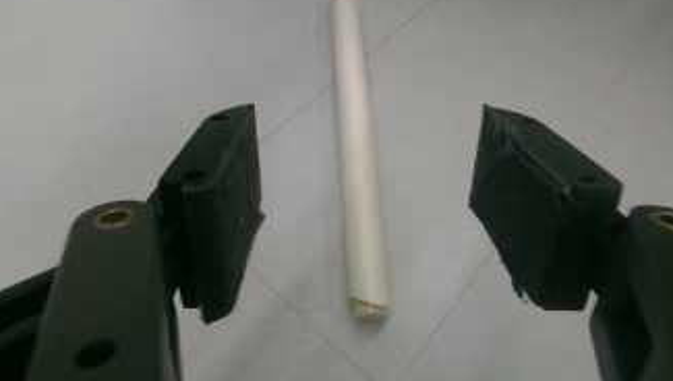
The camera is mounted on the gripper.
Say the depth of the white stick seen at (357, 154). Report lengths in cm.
16.8 centimeters
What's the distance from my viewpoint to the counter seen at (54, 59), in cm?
18.3 centimeters
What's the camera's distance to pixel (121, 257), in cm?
6.6 centimeters
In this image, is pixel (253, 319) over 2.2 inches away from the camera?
yes
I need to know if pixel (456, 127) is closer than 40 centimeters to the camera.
yes
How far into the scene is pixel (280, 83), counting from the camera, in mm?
185 millimeters
